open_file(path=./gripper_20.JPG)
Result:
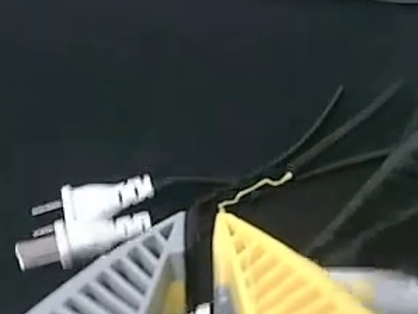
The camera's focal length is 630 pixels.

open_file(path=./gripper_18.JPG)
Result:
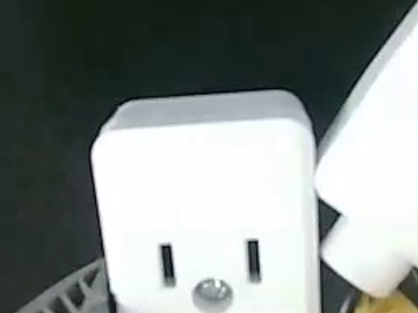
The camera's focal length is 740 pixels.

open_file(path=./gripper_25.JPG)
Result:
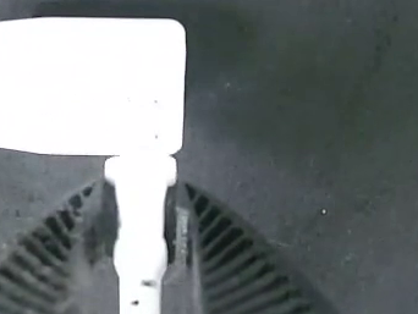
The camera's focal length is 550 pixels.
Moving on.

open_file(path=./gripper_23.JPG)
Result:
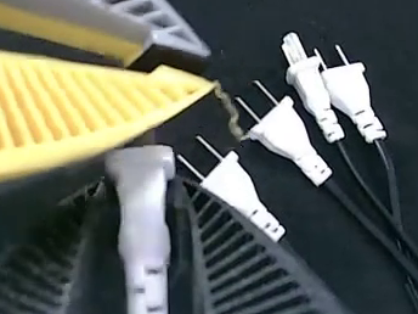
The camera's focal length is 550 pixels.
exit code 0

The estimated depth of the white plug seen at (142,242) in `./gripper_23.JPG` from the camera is 121 millimeters.
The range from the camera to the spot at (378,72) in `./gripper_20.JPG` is 332 millimeters.
